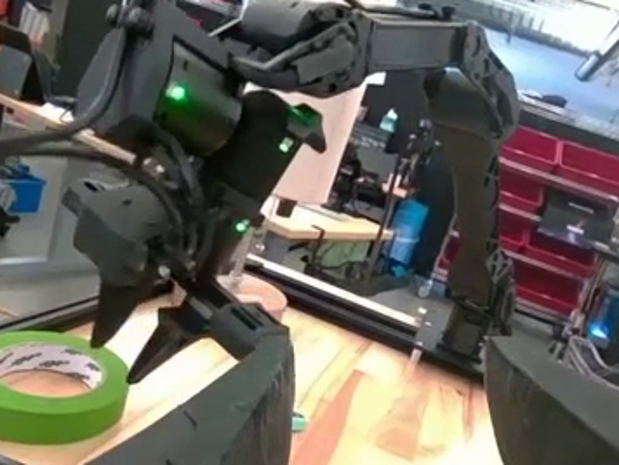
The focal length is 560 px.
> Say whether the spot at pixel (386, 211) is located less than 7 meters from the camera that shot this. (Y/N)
Y.
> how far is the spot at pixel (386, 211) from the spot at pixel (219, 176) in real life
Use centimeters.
315.0 centimeters.
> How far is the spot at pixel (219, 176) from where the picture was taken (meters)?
0.355 meters.
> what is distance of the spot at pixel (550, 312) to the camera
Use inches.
164.4 inches.
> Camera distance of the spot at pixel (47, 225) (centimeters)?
375.4 centimeters.
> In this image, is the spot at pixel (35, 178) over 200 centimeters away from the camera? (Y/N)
Y.
